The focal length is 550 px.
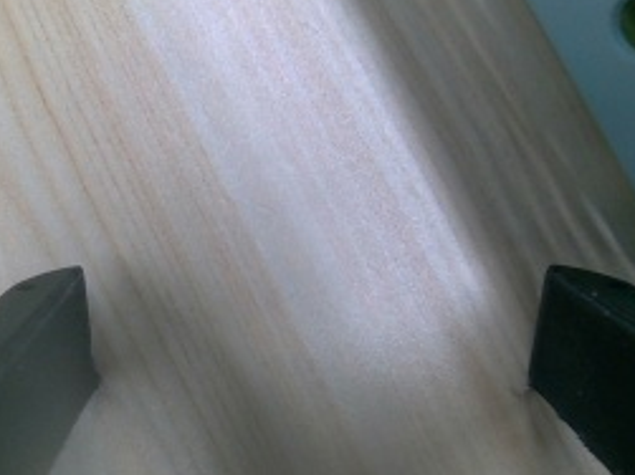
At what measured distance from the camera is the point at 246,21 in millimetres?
108

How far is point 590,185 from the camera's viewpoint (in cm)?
10.9

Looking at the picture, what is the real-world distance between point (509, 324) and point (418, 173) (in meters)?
0.03

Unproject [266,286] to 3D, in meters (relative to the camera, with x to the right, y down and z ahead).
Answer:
(-0.010, 0.009, 0.103)

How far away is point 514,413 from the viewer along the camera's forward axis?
10.4 cm

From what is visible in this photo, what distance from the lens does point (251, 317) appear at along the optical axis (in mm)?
102

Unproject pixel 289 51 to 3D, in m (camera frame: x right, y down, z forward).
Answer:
(-0.006, -0.036, 0.108)

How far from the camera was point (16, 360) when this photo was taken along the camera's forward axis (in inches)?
2.50

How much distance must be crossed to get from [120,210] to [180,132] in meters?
0.02

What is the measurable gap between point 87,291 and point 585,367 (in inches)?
3.29

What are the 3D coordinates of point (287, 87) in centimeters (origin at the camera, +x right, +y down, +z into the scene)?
(-0.6, -2.9, 10.7)

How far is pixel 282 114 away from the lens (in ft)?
0.35

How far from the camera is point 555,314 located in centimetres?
8.5

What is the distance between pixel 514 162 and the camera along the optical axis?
0.11m

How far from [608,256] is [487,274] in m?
0.02

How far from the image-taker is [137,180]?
103 mm

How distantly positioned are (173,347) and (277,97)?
0.05 metres
